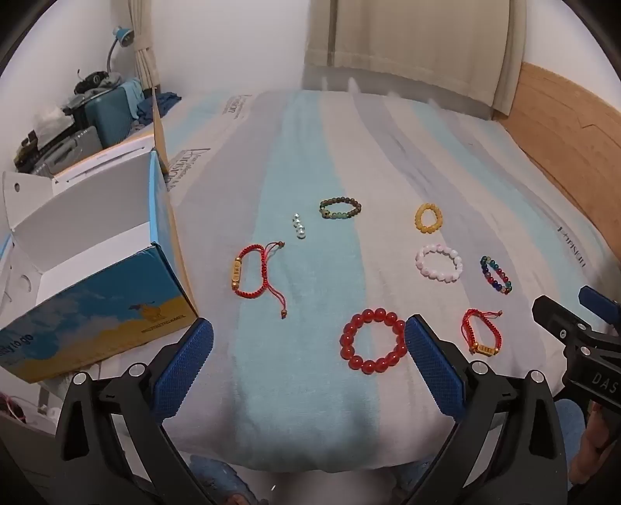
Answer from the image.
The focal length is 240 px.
Q1. Determine whether the spot at pixel 327,174 is located at a distance greater than 88 centimetres from the camera. (yes/no)
A1. no

Q2. Work out whether the spot at pixel 358,89 or the spot at pixel 480,190 is the more distant one.
A2. the spot at pixel 358,89

Q3. hey which is further back, the spot at pixel 228,365 or the spot at pixel 335,81
A3. the spot at pixel 335,81

Q4. What's the camera's distance to the spot at pixel 265,452, in centimetres?
A4. roughly 15.5 centimetres

Q5. I'm wondering how far the spot at pixel 327,174 is from the spot at pixel 265,452. I need it in centimetres.
A5. roughly 46.1 centimetres

